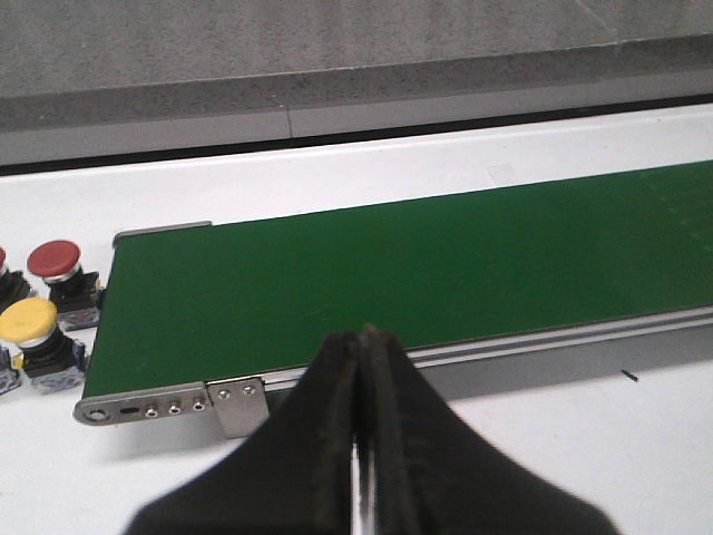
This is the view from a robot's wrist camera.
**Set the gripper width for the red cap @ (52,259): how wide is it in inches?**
1.5

